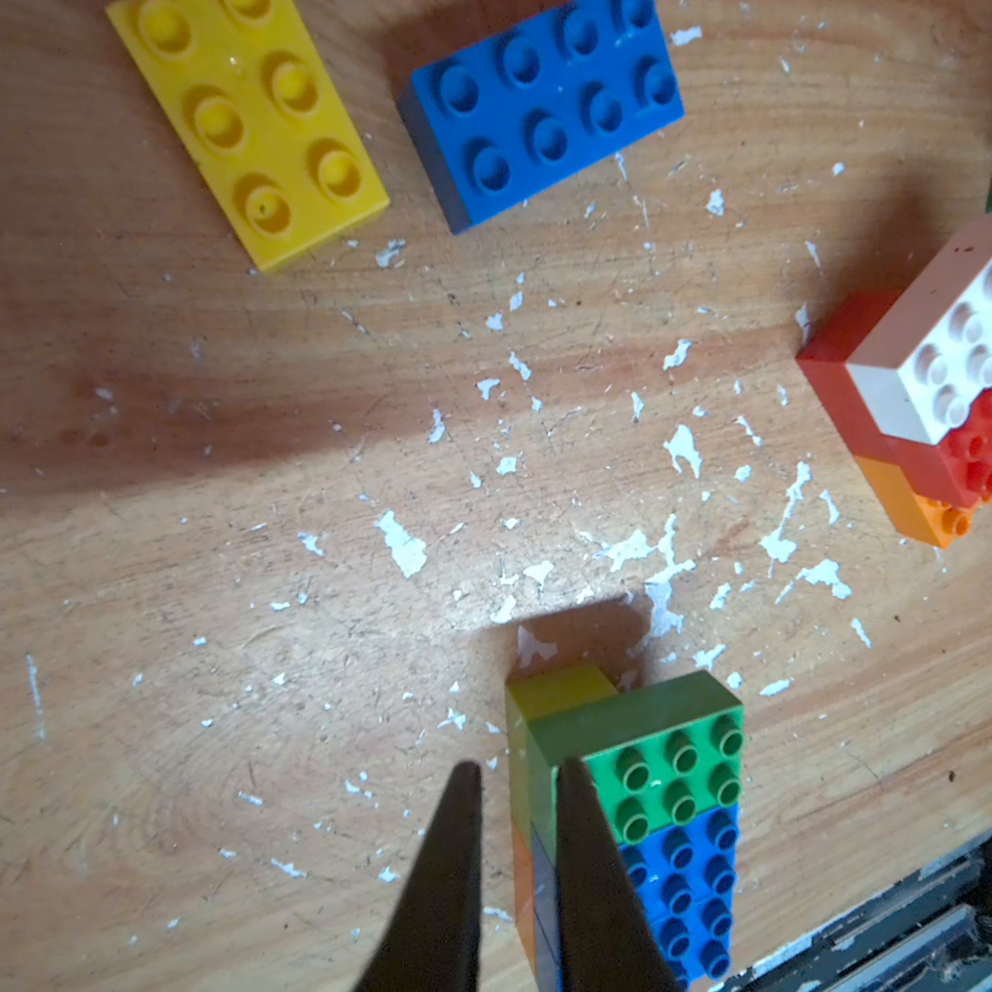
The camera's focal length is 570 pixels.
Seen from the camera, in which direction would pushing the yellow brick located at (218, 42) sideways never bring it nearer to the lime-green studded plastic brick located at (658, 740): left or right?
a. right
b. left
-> b
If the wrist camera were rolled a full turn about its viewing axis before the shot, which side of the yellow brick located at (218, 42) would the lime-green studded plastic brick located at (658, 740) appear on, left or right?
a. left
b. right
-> b
